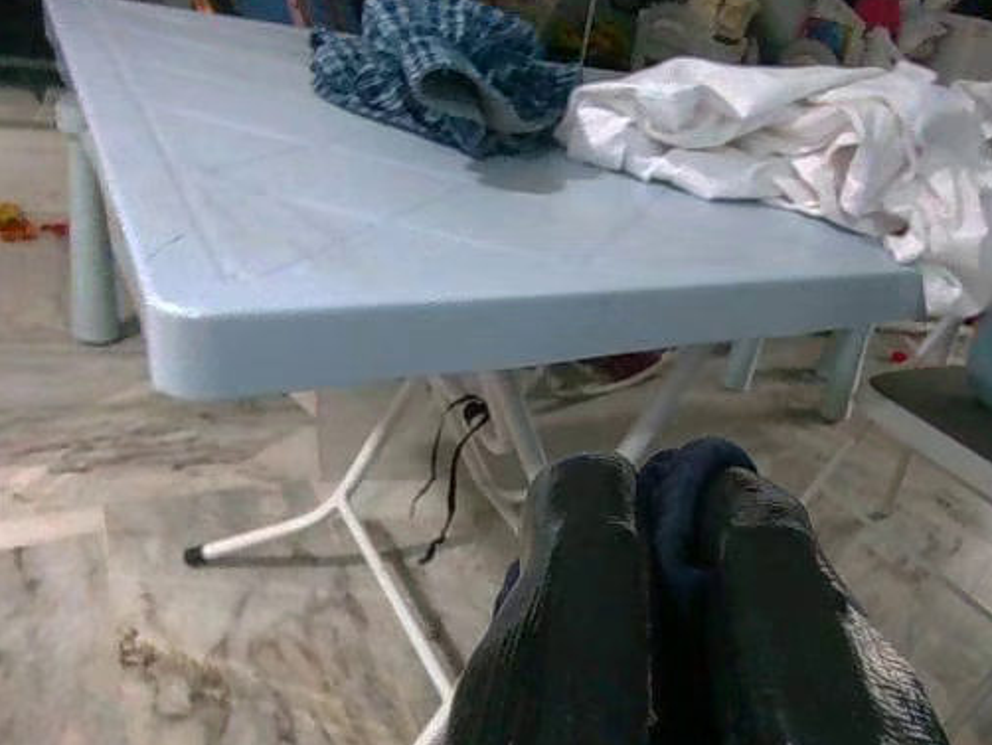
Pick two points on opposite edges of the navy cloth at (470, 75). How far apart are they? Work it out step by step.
Physical size ≈ 15.6 cm
Endpoints: (358, 35), (564, 110)
Size in the image = √((564 − 358)² + (110 − 35)²) = 219 px
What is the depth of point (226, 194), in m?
0.427
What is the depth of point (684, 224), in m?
0.549
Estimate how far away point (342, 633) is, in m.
1.066
